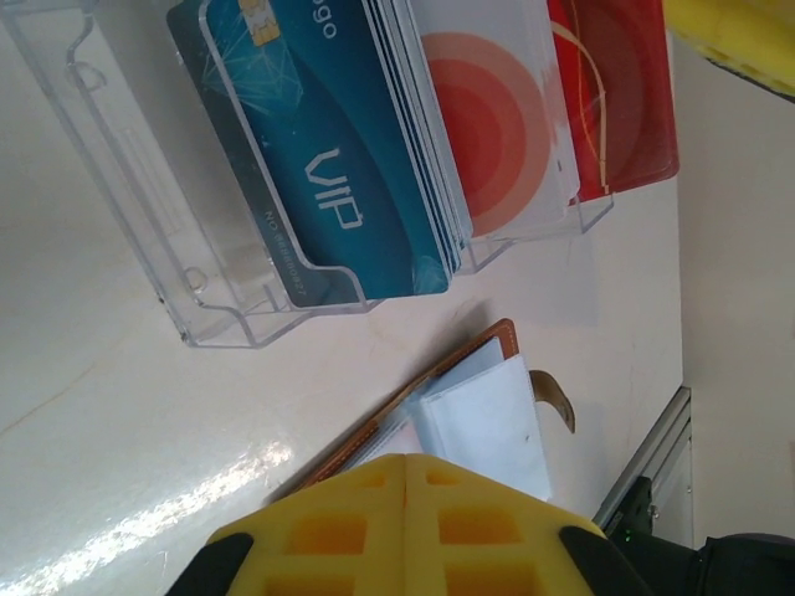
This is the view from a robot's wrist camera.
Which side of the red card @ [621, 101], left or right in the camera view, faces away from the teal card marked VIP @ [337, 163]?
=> right
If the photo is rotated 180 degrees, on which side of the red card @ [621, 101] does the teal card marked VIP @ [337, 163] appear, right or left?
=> right
